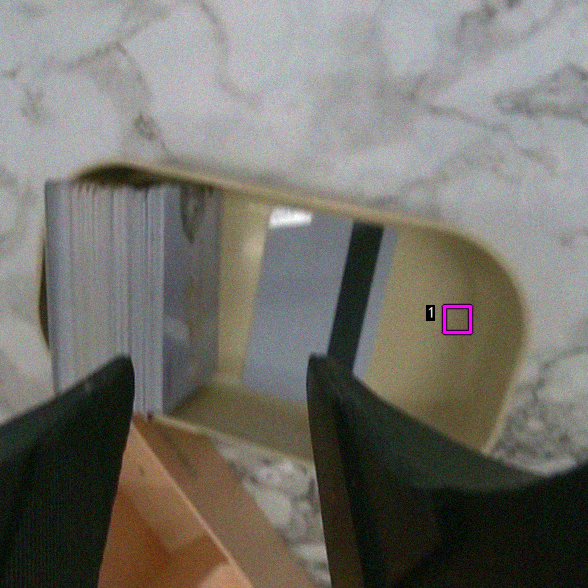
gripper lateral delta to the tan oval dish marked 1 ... Right by 9.5 centimetres.
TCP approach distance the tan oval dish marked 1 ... 5.3 centimetres.
